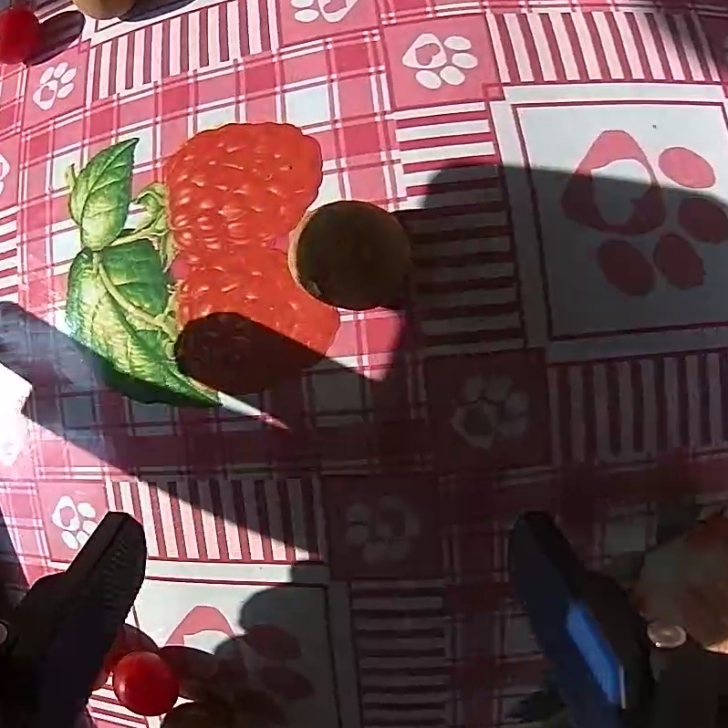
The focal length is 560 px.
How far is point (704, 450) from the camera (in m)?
0.12
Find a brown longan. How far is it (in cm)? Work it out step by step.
Position in the image: (353, 254)
Opposite edges: (289, 247), (412, 263)
Apparent span = √((412 − 289)² + (263 − 247)²) = 124 px
Actual span ≈ 2.7 cm
Depth = focal length × actual span / apparent span = 560 × 2.7 / 124 = 12.2 cm
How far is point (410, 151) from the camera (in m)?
0.14
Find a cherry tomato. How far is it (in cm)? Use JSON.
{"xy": [145, 683], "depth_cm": 14.3}
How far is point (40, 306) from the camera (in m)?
0.16
